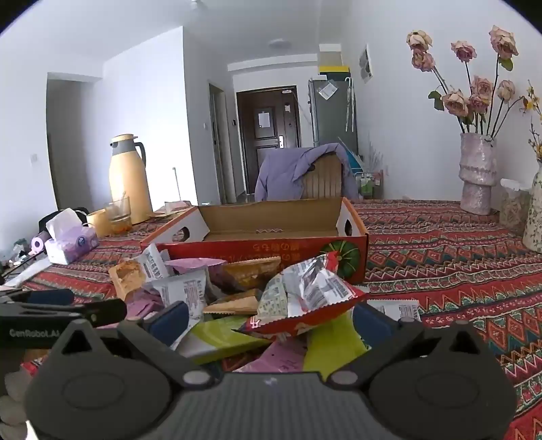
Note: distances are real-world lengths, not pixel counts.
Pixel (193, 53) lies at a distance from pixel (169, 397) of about 3.7 meters.
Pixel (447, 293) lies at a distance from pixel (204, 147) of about 3.4 meters.
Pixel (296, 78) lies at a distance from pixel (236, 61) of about 1.2 meters.
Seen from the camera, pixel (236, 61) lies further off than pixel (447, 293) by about 3.5 meters.
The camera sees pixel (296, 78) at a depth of 4.0 meters.
